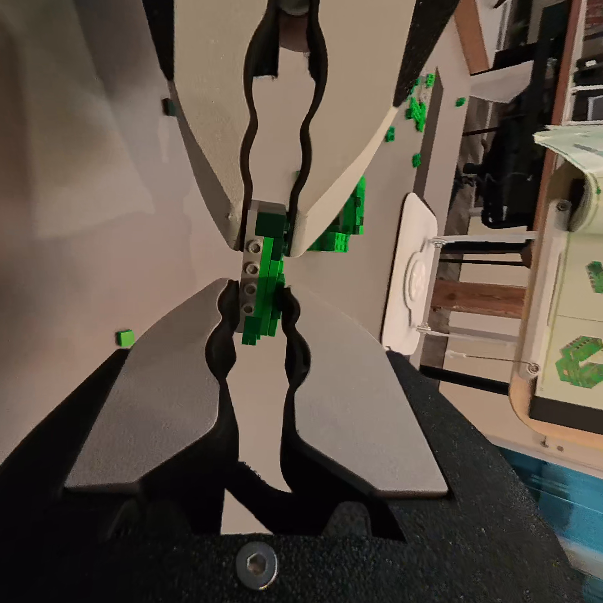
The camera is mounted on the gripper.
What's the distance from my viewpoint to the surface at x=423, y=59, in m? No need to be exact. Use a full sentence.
From the viewpoint of this photo, the surface at x=423, y=59 is 0.11 m away.
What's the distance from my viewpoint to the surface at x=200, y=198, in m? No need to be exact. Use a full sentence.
From the viewpoint of this photo, the surface at x=200, y=198 is 0.22 m away.
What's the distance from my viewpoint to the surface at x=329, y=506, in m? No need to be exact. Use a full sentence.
From the viewpoint of this photo, the surface at x=329, y=506 is 0.07 m away.
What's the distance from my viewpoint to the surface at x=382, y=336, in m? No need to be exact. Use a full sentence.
From the viewpoint of this photo, the surface at x=382, y=336 is 0.50 m away.
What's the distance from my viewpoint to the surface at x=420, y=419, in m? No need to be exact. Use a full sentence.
From the viewpoint of this photo, the surface at x=420, y=419 is 0.08 m away.
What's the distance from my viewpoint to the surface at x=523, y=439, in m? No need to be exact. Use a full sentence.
From the viewpoint of this photo, the surface at x=523, y=439 is 3.40 m away.
